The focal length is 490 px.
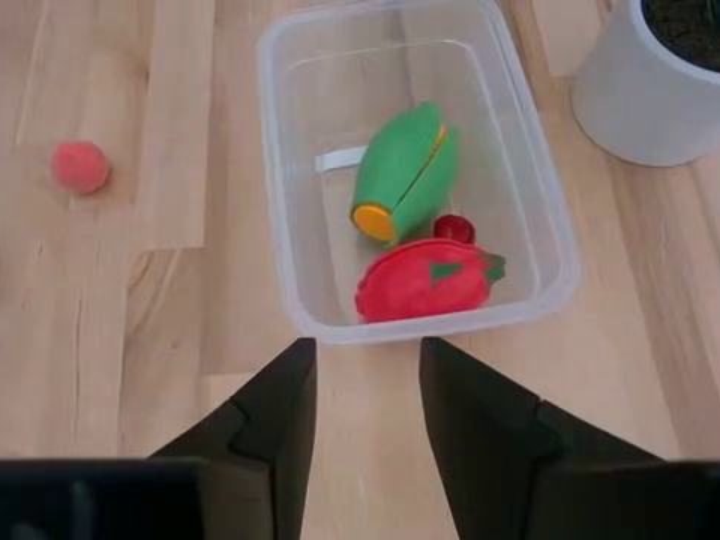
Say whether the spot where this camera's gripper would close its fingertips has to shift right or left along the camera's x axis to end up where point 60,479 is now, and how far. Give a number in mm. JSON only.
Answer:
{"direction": "left", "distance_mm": 25}

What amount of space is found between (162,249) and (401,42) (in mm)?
183

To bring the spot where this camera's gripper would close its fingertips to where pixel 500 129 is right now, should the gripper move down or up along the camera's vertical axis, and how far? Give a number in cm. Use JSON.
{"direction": "up", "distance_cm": 8.7}

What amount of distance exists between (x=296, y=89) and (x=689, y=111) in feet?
0.679

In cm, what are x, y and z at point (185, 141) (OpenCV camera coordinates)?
(-11.7, -8.5, 31.9)

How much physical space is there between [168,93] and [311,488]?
0.892 ft

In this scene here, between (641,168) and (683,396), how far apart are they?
0.137m

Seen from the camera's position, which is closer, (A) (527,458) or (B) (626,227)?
(A) (527,458)

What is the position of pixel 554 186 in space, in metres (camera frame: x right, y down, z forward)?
(0.081, -0.035, 0.209)

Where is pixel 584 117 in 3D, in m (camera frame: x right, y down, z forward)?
(0.141, -0.096, 0.315)

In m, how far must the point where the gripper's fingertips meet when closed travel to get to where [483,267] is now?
0.146

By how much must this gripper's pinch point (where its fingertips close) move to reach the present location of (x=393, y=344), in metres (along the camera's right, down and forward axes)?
(0.014, 0.022, 0.165)

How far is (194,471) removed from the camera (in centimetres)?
3.3

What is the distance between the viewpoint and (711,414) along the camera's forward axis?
262mm

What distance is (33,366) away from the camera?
27.0cm

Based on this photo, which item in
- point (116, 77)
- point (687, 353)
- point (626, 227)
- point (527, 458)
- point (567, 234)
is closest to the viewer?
point (527, 458)

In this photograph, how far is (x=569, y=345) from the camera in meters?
0.274

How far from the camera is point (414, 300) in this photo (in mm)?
236

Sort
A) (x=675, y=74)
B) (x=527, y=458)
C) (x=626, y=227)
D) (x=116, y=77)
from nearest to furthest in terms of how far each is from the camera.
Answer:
(x=527, y=458)
(x=675, y=74)
(x=626, y=227)
(x=116, y=77)

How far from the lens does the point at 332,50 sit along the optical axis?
10.03 inches

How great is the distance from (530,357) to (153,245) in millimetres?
231

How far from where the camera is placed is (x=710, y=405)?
0.263 metres

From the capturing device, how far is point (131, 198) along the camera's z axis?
1.000 feet

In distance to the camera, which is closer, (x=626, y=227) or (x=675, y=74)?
(x=675, y=74)

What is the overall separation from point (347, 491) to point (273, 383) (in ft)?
0.638

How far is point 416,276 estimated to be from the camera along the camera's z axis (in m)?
0.236
